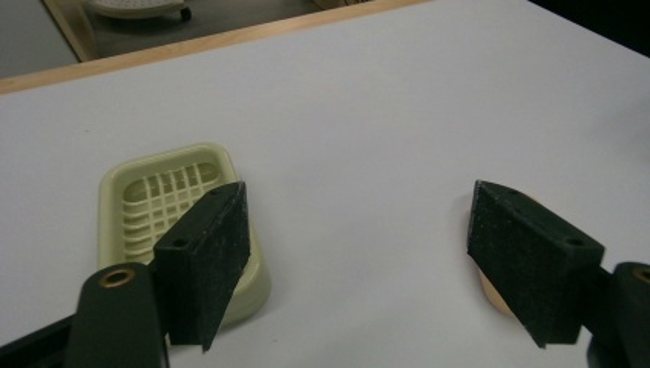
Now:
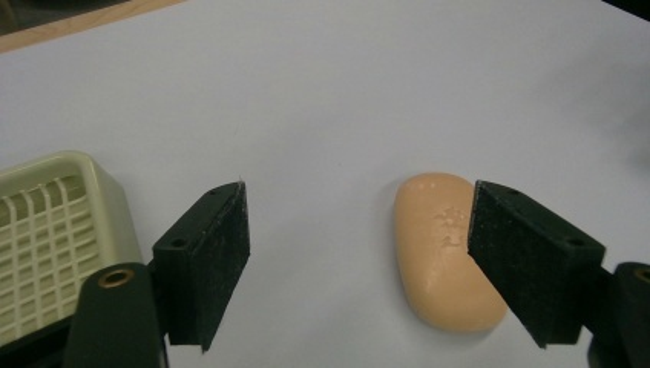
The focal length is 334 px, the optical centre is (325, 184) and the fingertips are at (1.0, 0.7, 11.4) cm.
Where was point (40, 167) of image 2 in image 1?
[184, 154]
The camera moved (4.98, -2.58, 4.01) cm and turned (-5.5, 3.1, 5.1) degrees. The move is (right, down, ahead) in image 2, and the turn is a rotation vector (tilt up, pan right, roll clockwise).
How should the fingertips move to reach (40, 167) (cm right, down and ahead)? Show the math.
Same point in image 1: (184, 154)
Lens distortion: small
Corrected for the turn = (184, 154) rotated by (5.5, -3.1, -5.1) degrees = (157, 134)
Disparity in x = 157 - 40 = 117 px
Pixels from centre = 157 - 325 = -168 px
Depth = (focal length × move right - pixels from centre × move ahead) / disparity = (334 × 4.98 - (-168) × 4.01) / 117 = (1663.32 - (-673.68)) / 117 = 2337 / 117 = 20.0 cm
Right of the camera ≈ -17.3 cm
Down from the camera ≈ -1.0 cm
Offset = (right, down, depth) - fingertips = (-17.3, -1.0, 20.0) - (1.0, 0.7, 11.4) = (-18.3, -1.7, 8.6) cm
Between the fingers? no
